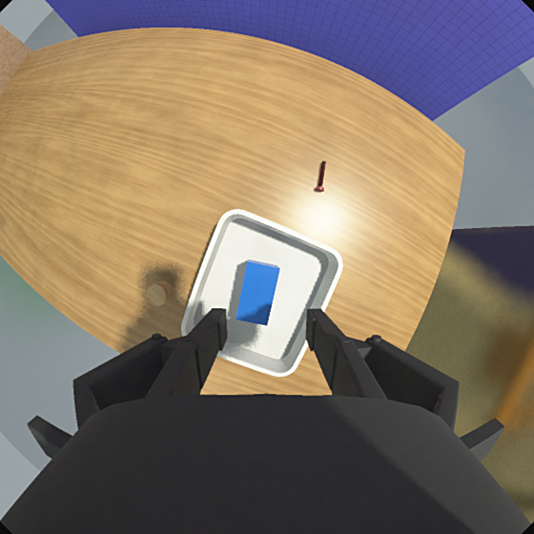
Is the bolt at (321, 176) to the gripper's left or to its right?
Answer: right
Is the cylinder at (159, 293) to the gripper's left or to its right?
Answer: left
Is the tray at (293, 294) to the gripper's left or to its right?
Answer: right
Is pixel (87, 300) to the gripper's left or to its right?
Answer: left
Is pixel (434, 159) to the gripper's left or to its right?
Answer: right
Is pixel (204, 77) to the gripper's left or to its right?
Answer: left
